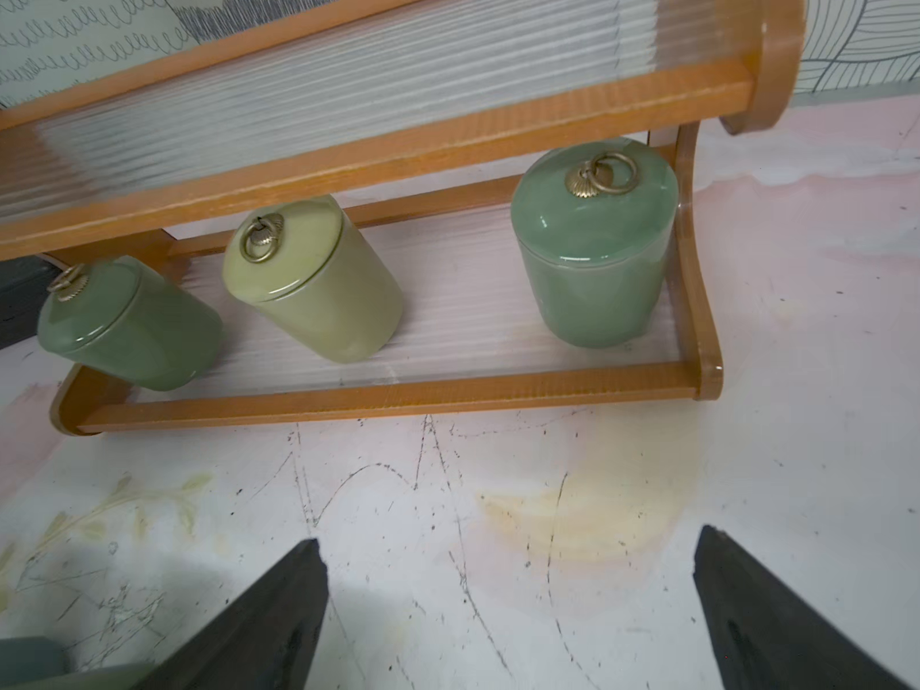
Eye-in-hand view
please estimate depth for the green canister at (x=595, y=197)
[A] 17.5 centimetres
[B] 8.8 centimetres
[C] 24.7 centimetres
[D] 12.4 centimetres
A
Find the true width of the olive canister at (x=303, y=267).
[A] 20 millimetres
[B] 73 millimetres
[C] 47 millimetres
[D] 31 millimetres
B
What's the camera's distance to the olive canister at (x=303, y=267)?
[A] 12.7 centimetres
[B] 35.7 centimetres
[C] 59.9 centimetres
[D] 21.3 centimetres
D
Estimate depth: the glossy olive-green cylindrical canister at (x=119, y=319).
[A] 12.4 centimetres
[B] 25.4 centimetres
B
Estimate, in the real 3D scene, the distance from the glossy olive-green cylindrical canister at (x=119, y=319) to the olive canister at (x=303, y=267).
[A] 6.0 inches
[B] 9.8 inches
A
